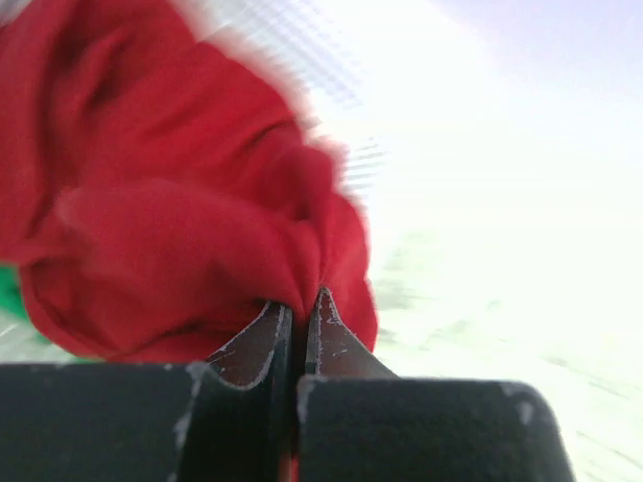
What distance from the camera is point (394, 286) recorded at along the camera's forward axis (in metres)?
0.408

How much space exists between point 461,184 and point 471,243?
66 mm

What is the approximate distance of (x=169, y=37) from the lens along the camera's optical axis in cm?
26.7

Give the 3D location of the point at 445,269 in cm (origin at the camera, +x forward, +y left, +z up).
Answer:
(43.3, -13.1, -3.1)

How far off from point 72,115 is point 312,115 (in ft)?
0.674

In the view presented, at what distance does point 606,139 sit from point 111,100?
544 millimetres

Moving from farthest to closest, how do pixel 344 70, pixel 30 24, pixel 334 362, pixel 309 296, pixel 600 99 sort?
pixel 600 99 → pixel 344 70 → pixel 30 24 → pixel 309 296 → pixel 334 362

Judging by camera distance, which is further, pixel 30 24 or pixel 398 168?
pixel 398 168

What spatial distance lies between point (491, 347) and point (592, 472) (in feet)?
0.725

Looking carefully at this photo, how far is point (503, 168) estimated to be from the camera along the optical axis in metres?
0.442

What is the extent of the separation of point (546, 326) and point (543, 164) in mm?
190

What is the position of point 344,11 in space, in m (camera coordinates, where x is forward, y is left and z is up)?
(0.326, -0.019, 0.183)

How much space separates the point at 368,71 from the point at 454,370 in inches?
12.43

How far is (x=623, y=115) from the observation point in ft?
1.686

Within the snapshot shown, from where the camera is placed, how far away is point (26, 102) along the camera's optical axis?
23.2 cm

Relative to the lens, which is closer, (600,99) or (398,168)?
(398,168)

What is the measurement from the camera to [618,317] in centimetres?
50.3

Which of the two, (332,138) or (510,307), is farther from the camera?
(510,307)

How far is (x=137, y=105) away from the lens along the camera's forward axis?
0.251 m

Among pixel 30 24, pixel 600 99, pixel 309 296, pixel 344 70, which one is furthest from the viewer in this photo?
pixel 600 99

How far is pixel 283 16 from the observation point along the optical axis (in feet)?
1.036

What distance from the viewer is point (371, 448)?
0.030 m

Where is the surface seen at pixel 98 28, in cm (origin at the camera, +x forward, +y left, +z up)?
(25.4, 13.9, 13.2)
